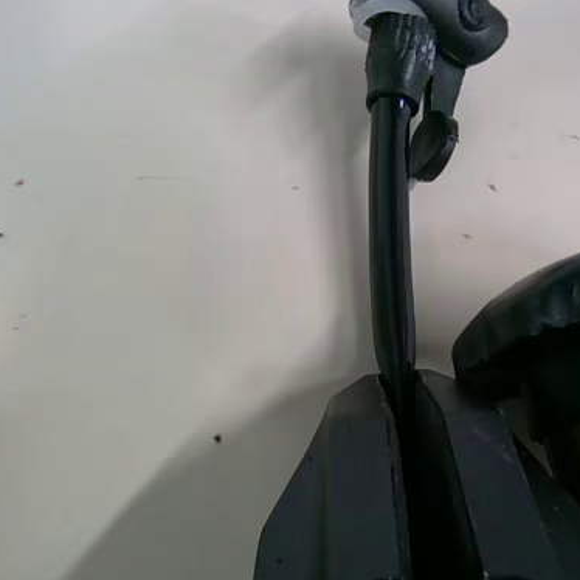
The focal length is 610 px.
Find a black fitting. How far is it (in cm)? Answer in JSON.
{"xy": [400, 42], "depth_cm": 11.1}
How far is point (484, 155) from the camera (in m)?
0.13
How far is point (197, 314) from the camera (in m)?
0.10
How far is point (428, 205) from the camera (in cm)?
12.1
